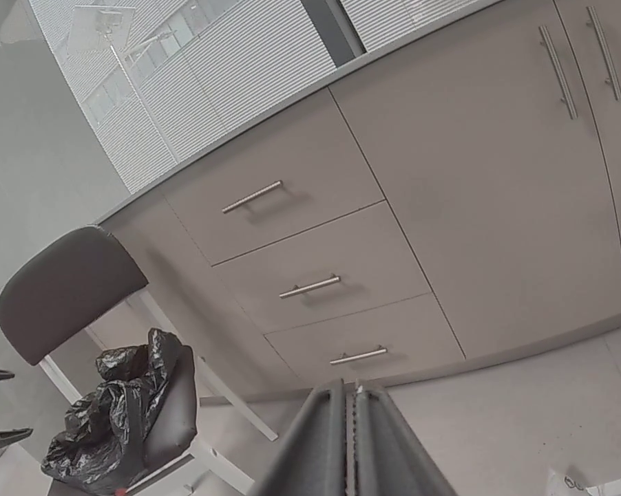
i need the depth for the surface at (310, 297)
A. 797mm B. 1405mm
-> A
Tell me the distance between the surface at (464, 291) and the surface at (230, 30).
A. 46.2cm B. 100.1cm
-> B
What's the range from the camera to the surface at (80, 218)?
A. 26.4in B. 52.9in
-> B
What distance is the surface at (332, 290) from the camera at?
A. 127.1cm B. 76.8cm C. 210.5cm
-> B
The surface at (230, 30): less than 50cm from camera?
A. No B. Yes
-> A
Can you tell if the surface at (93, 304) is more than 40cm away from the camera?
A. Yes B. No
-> A
